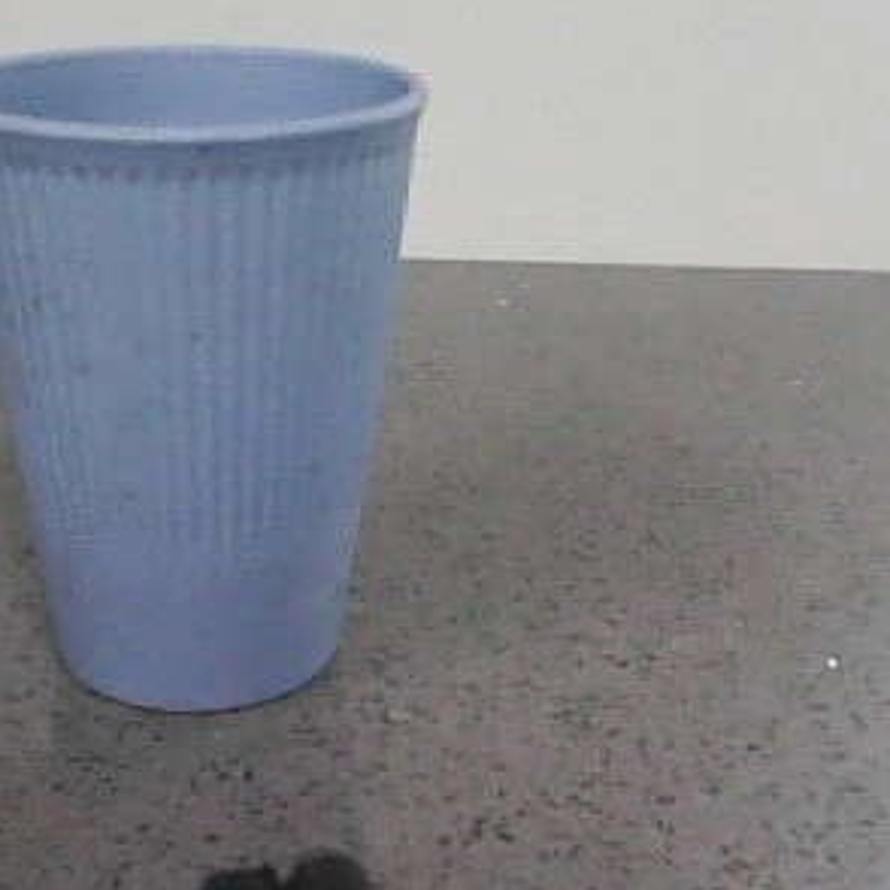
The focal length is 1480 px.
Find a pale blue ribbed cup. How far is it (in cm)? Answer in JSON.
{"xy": [180, 376], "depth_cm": 23.3}
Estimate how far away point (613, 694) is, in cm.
28.4
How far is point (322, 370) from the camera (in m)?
0.24
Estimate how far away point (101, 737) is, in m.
0.27
